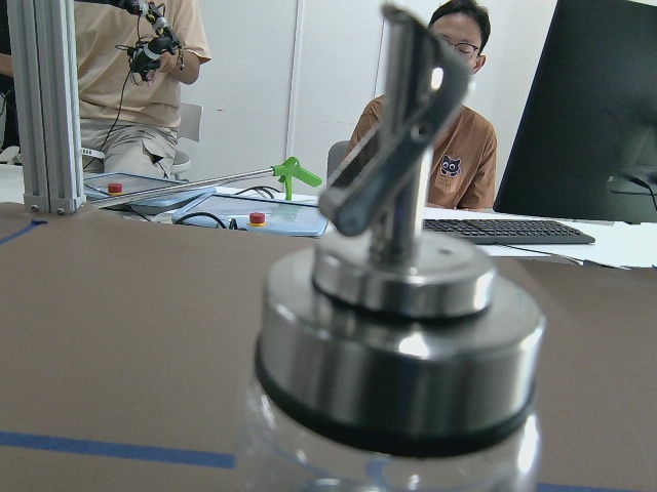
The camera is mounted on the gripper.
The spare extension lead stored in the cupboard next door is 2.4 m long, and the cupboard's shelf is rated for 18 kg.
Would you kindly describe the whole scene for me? This looks like an indoor workspace, with a shiny metal-topped container close to the camera on a brown surface marked with blue tape. Behind it are a desk with computer equipment and two people, one wearing glasses and the other holding a dark mechanical device, in front of pale walls.
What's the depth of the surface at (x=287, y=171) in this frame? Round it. It's 116 cm away.
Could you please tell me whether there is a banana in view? No, there isn't.
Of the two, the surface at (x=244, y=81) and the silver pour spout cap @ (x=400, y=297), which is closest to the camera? The silver pour spout cap @ (x=400, y=297) is nearer the lens.
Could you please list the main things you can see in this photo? I can see a clear container with a silver metal top, a brown surface with blue tape, a keyboard, a black monitor, a green clamp-like object, red buttons, a metal post and two people.
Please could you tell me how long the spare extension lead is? The spare extension lead is 2.4 m long.
